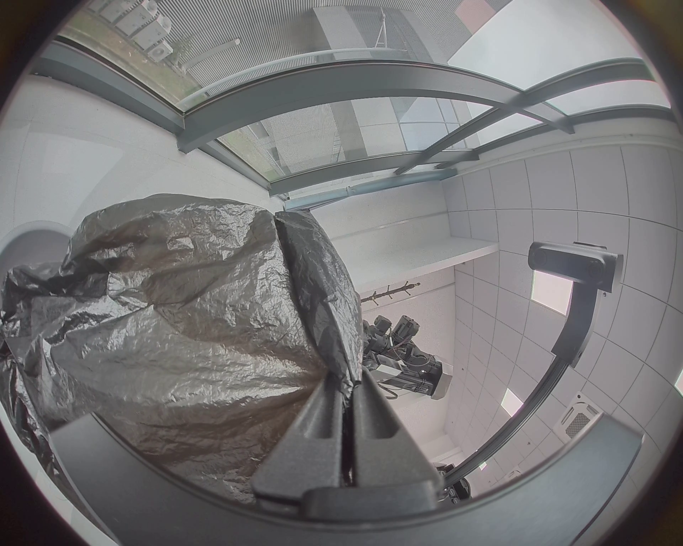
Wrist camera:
Range to point x=486, y=272?
[a] 1.70 m [b] 1.00 m [c] 2.90 m [d] 4.94 m
c
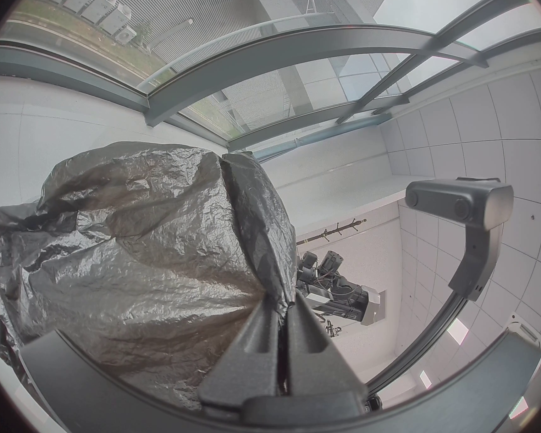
Range to point x=217, y=115?
[a] 5.24 m [b] 10.74 m [c] 1.25 m [d] 2.55 m
c
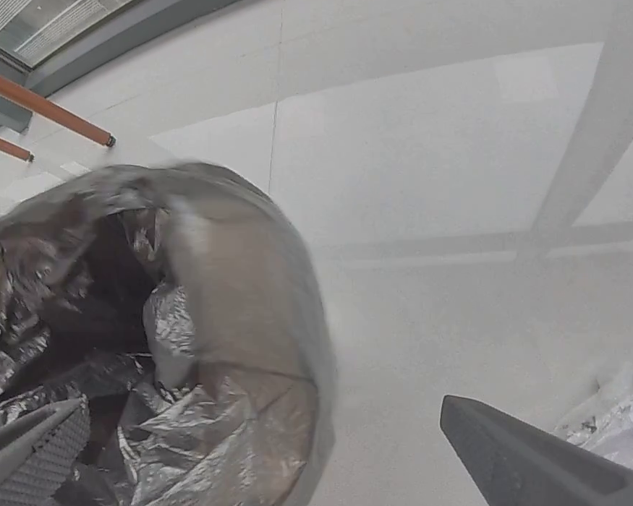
Range to point x=322, y=107?
[a] 0.25 m [b] 1.43 m [c] 0.44 m [d] 0.80 m
c
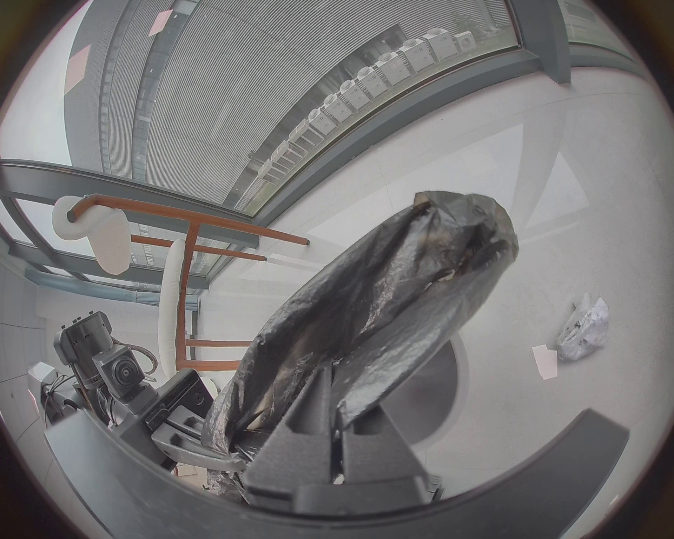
Range to point x=261, y=190?
[a] 0.77 m [b] 1.13 m [c] 0.36 m [d] 0.53 m
a
